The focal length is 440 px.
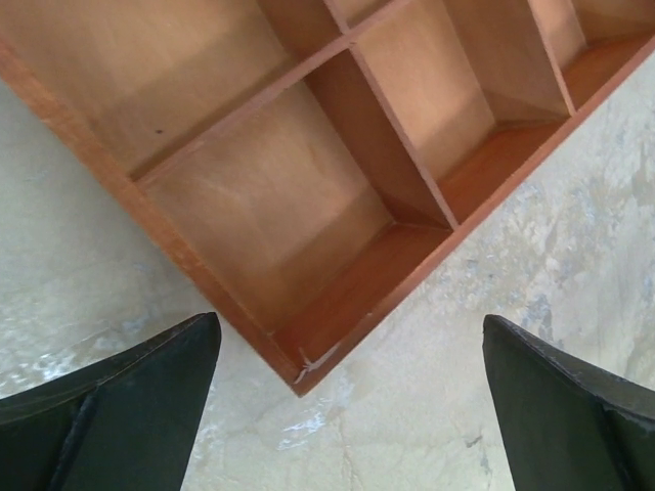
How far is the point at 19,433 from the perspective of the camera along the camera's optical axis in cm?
6.7

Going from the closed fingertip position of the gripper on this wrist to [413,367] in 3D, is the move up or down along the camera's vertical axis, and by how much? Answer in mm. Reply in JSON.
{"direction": "down", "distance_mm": 42}

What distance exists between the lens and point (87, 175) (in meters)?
0.166

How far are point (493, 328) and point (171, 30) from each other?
0.502 ft

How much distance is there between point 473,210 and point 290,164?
0.080 metres

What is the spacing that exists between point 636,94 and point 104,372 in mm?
345

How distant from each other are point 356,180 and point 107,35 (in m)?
0.108

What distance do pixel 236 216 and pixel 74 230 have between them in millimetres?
57

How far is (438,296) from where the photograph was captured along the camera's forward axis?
9.35 inches

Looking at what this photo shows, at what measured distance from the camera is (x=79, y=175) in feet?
0.542

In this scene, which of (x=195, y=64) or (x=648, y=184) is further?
(x=648, y=184)

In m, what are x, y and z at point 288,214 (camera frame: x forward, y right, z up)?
(0.193, -0.016, 0.013)

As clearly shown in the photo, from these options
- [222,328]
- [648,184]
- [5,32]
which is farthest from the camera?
[648,184]

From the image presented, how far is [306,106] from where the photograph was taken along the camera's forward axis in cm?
19.0

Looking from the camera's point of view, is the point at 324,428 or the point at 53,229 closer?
the point at 53,229

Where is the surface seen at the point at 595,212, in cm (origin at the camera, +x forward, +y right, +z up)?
(28.2, 18.1, 2.3)

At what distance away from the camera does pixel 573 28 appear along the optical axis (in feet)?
0.804

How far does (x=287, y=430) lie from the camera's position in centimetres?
21.2

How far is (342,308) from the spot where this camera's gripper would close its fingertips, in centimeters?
3.3

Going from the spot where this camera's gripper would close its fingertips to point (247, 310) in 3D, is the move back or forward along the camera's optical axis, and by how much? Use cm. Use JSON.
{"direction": "forward", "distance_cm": 4.3}

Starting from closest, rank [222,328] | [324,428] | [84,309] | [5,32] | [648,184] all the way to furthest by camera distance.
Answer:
[5,32] < [84,309] < [222,328] < [324,428] < [648,184]

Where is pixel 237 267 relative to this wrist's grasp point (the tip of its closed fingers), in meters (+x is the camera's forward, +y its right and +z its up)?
(0.039, -0.044, 0.016)

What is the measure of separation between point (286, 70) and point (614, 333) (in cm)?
29.9

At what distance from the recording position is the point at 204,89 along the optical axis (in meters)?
0.173

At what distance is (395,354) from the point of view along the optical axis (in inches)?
9.10

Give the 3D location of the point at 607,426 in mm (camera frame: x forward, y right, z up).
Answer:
(66, 45, -29)

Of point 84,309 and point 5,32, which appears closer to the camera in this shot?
point 5,32
